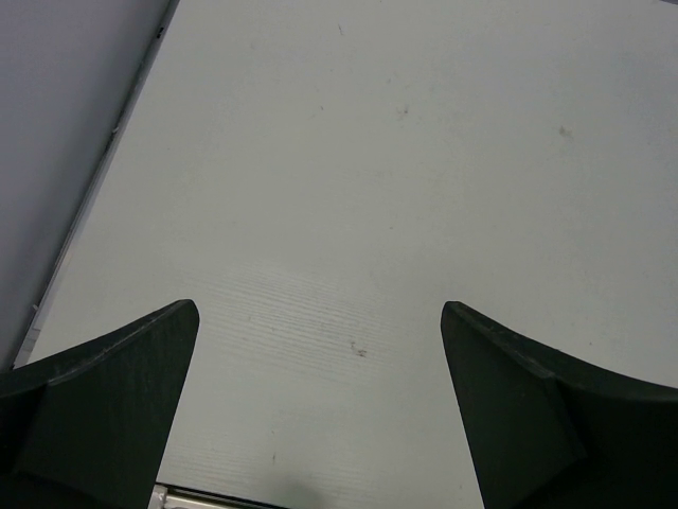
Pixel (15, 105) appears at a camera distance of 0.32 meters.
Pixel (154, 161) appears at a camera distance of 0.41 meters.
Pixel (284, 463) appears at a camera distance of 0.35 meters.
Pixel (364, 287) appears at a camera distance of 0.40 meters.
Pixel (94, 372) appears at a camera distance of 0.09 meters.
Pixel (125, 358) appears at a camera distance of 0.10 meters.
